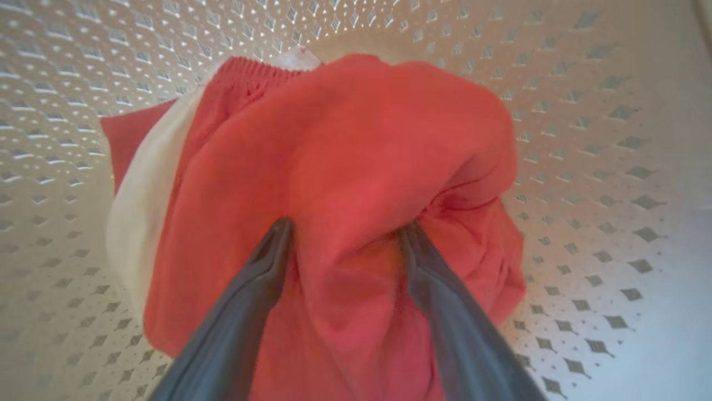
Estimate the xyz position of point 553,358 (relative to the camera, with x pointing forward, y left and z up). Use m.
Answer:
(0.119, -0.090, -0.075)

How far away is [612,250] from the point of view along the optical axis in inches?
4.36

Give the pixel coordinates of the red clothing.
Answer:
(356, 145)

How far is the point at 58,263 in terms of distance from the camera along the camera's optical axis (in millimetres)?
147

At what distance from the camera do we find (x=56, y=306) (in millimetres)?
141

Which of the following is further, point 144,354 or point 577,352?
point 144,354

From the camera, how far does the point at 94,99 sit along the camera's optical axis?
0.386ft

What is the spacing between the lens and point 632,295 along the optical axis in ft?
0.34

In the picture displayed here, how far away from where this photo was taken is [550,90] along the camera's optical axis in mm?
112

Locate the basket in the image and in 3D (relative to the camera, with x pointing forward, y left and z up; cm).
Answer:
(583, 138), at (10.8, -9.4, 2.2)

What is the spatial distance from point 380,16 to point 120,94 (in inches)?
5.25

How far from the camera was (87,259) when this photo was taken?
0.16m

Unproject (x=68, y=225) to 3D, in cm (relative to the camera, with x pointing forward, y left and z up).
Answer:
(15.0, 16.5, -1.9)

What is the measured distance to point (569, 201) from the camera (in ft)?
0.41

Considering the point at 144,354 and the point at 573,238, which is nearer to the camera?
the point at 573,238

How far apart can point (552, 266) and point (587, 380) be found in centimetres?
5.1

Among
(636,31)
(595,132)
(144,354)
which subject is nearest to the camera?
(636,31)

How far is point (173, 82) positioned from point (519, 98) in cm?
16.8

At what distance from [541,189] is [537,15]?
0.08 m
